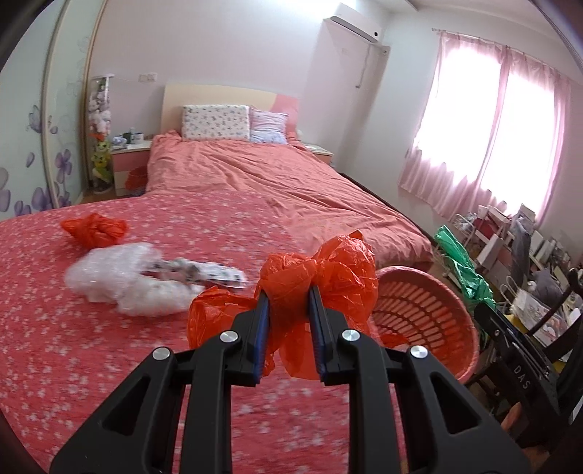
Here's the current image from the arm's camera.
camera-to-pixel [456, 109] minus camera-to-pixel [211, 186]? 58.9 cm.
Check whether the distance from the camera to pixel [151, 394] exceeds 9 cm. No.
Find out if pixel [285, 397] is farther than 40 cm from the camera No.
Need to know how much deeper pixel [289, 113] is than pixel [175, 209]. 189.4 cm.
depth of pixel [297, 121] 249.5 cm.
